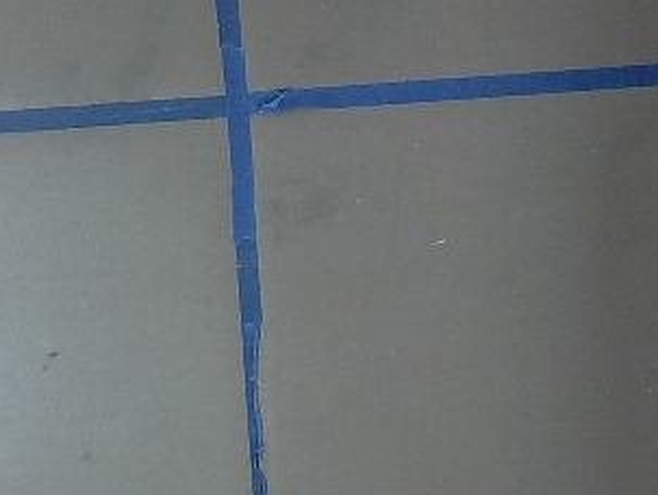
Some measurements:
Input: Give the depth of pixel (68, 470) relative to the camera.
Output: 47.8cm.
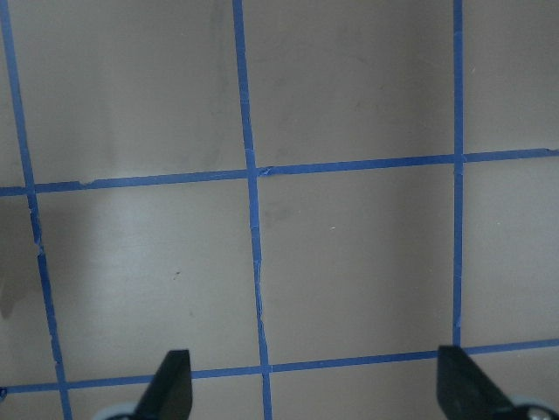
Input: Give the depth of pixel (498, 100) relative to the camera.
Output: 45.3cm.
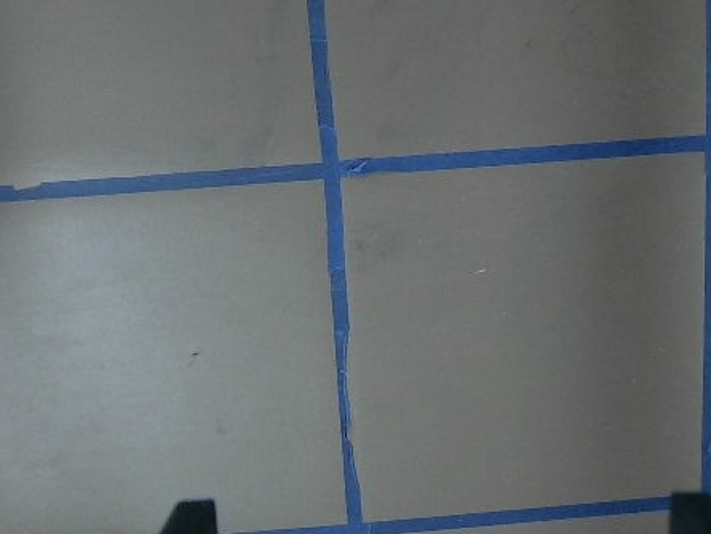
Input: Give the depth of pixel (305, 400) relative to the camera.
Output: 47.8cm.
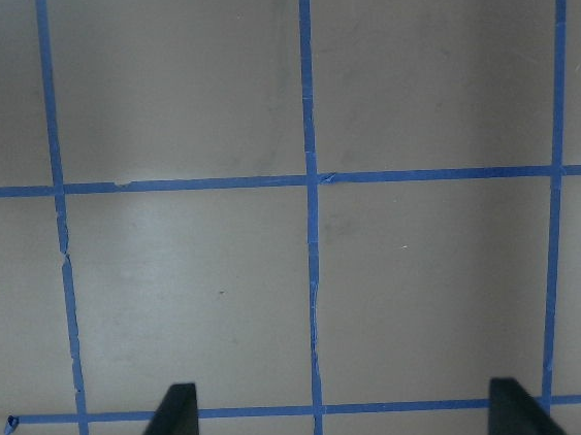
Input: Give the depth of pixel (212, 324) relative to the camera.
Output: 48.3cm.
